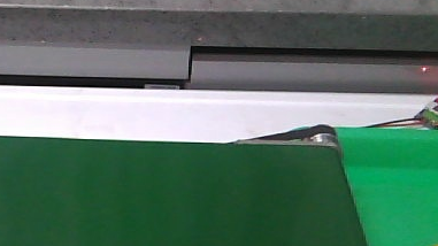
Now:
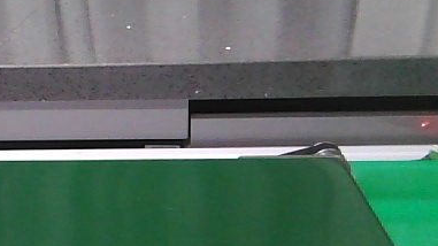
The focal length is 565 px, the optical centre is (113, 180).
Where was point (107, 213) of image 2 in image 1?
[110, 210]
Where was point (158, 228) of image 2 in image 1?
[157, 231]
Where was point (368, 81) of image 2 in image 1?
[374, 34]
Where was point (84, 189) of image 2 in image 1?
[87, 177]
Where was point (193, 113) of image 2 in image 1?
[195, 54]
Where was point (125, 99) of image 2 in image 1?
[127, 43]
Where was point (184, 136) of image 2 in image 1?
[184, 77]
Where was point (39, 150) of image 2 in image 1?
[38, 85]
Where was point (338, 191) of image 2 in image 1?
[327, 190]
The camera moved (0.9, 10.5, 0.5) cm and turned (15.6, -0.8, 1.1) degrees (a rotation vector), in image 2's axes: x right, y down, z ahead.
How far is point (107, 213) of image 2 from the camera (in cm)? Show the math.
Match in image 1: (110, 210)
Lens distortion: small
Corrected for the turn = (110, 210) rotated by (-15.6, 0.8, -1.1) degrees = (120, 371)
Disparity in y = 371 - 213 = 158 px
Pixels from centre = 371 - 180 = 191 px
Depth = (focal length · move down - pixels from centre · move ahead) / disparity = (565 · 10.5 - 191 · 0.5) / 158 = (5932.5 - 95.5) / 158 = 5837 / 158 = 36.9 cm
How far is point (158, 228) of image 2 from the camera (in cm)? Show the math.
Match in image 1: (157, 231)
Lens distortion: small
Corrected for the turn = (157, 231) rotated by (-15.6, 0.8, -1.1) degrees = (171, 393)
Disparity in y = 393 - 228 = 165 px
Pixels from centre = 393 - 180 = 213 px
Depth = (focal length · move down - pixels from centre · move ahead) / disparity = (565 · 10.5 - 213 · 0.5) / 165 = (5932.5 - 106.5) / 165 = 5826 / 165 = 35.3 cm
